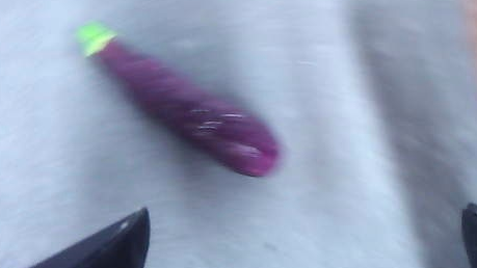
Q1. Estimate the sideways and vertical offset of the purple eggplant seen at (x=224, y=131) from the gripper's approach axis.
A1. In the gripper's frame, pointing the fingers straight at the purple eggplant seen at (x=224, y=131) calls for a shift of 5.6 cm to the left and 4.2 cm down.

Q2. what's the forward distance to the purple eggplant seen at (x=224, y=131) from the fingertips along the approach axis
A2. For the fingertips to be even with the purple eggplant seen at (x=224, y=131), the arm must advance 17.9 cm.

